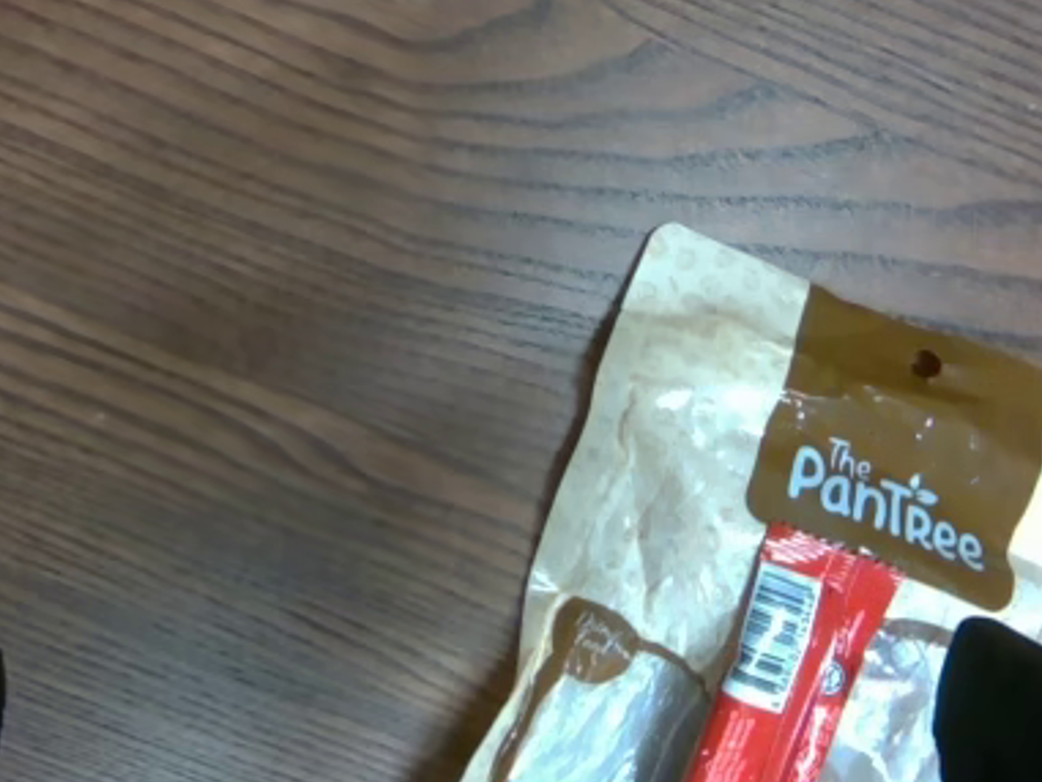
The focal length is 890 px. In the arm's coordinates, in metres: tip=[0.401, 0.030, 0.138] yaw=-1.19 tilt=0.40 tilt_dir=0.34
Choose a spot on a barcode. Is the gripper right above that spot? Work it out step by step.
Barcode: pixel (786, 594)
Going straight down, the gripper lands at: (443, 449)
Error right in the image ~ 0.082 m
Error up in the image ~ -0.029 m
Image right, in the arm's axes = (cos(yaw), sin(yaw)) = (cos(-1.19), sin(-1.19)) = (0.372, -0.928)
Image up, in the arm's axes = (-sin(yaw), cos(yaw)) = (0.928, 0.372)
Move = error right * image right + error up * image up = 0.082 * (0.372, -0.928) + (-0.029) * (0.928, 0.372) = (0.004, -0.087) m
Goal = tip + move = (0.401, 0.030) + (0.004, -0.087) = (0.405, -0.057) m
Length of the move = sqrt(0.004**2 + (-0.087)**2) = 0.087 m
Lined up (within 0.02 m)? 0.087 >= 0.02, so no
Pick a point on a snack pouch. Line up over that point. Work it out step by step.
Snack pouch: pixel (821, 419)
Going straight down, the gripper lands at: (443, 449)
Error right in the image ~ 0.094 m
Error up in the image ~ 0.012 m
Image right, in the arm's axes = (cos(yaw), sin(yaw)) = (cos(-1.19), sin(-1.19)) = (0.372, -0.928)
Image up, in the arm's axes = (-sin(yaw), cos(yaw)) = (0.928, 0.372)
Move = error right * image right + error up * image up = 0.094 * (0.372, -0.928) + 0.012 * (0.928, 0.372) = (0.046, -0.083) m
Goal = tip + move = (0.401, 0.030) + (0.046, -0.083) = (0.447, -0.053) m
Length of the move = sqrt(0.046**2 + (-0.083)**2) = 0.095 m
Lined up to begin with (within 0.02 m)? 0.095 >= 0.02, so no
